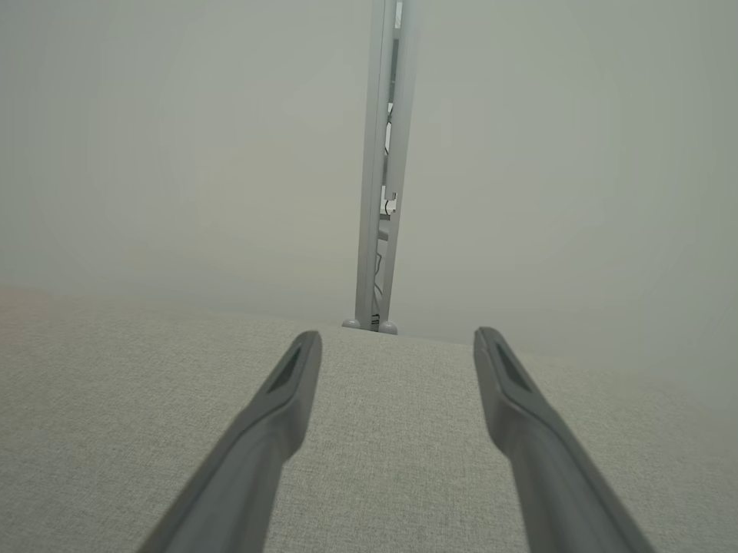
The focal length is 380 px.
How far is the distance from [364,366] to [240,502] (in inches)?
13.31

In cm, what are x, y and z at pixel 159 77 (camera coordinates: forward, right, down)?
(67.8, -36.5, -34.7)

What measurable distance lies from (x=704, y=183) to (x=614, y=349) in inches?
12.83

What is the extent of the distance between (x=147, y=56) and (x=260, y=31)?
210 millimetres

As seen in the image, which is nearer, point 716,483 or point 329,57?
point 716,483

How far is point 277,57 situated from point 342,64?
10.9 centimetres

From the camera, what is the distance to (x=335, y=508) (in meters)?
0.234

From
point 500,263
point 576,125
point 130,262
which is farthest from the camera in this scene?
point 130,262

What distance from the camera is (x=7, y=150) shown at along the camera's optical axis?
0.775 m

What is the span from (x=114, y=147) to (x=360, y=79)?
0.484m

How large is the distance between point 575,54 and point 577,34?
0.027 metres

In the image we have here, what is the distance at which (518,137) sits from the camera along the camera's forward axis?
612 mm

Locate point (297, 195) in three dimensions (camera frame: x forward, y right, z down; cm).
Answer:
(71.4, -13.0, -14.9)

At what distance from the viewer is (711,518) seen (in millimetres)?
243

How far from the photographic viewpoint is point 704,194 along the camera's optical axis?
1.890 feet

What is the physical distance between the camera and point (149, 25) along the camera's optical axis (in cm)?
64.8

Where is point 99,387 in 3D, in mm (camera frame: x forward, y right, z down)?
(325, -223, 93)

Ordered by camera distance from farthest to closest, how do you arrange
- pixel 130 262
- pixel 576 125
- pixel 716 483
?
pixel 130 262
pixel 576 125
pixel 716 483

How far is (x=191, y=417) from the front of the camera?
0.982 feet

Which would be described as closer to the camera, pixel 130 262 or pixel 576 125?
pixel 576 125

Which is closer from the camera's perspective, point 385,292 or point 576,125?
point 576,125

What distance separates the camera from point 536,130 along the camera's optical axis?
0.603 meters

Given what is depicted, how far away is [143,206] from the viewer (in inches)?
30.42
